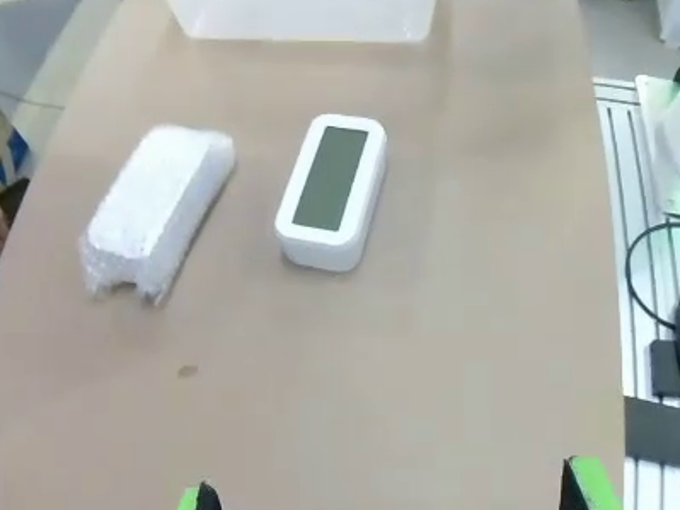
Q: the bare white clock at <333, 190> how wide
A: 2.9in
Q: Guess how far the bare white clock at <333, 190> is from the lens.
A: 20.0in
